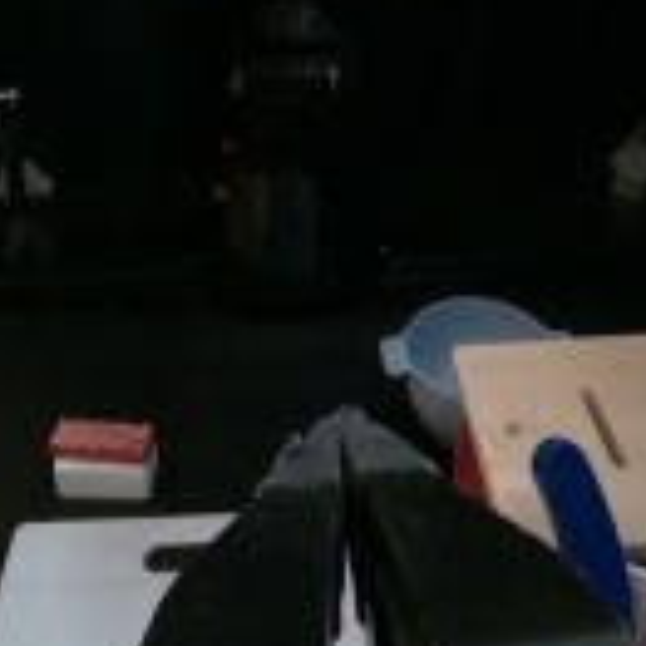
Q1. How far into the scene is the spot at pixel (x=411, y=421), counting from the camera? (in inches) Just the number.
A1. 25.6

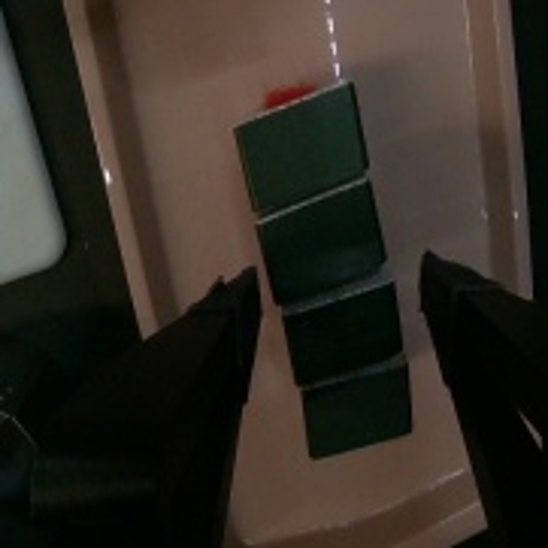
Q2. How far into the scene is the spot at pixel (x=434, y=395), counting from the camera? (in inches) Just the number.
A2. 8.3

